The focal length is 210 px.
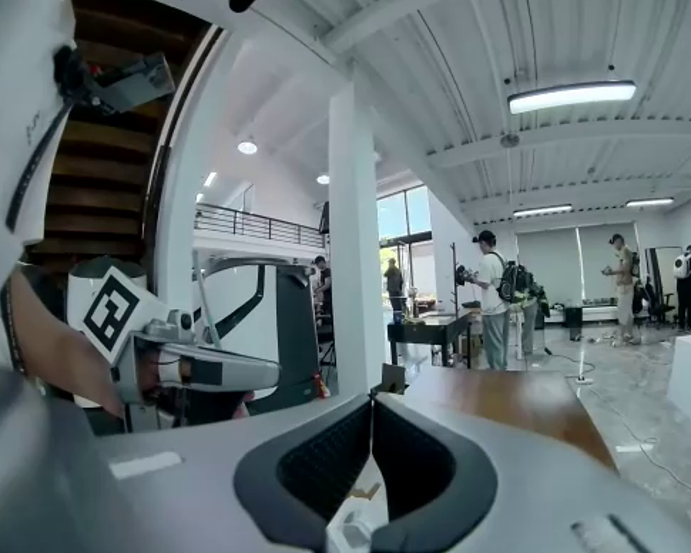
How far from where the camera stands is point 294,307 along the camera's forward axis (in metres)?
1.320

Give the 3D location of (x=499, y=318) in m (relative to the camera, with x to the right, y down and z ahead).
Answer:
(1.609, 0.435, 1.890)

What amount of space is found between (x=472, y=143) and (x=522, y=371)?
252.7 cm

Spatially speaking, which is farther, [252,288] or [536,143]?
[536,143]

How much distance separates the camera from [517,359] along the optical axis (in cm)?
235.2

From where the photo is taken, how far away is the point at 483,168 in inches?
103.02

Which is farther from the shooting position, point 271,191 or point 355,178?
point 271,191

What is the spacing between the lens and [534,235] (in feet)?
11.626

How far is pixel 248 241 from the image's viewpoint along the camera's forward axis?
6.260 metres

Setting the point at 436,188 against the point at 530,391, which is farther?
the point at 436,188

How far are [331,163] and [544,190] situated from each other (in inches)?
152.31

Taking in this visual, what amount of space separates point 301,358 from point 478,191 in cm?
391.9

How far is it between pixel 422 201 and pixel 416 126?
4.550m

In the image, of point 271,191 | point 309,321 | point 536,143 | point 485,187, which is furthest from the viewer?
point 271,191

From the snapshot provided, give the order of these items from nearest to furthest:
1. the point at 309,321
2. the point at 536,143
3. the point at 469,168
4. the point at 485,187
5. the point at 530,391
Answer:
the point at 530,391, the point at 309,321, the point at 536,143, the point at 469,168, the point at 485,187

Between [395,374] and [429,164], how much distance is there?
9.016 feet

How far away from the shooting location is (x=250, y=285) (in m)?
1.171

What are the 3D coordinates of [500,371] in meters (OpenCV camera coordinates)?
(0.640, 0.395, 0.707)

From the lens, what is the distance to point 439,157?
2361mm

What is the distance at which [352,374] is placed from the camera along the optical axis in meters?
1.163

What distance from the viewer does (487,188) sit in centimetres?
315.5

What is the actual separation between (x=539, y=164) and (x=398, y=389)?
3612mm

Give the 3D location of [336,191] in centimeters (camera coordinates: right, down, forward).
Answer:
(-5.9, -52.3, 129.1)
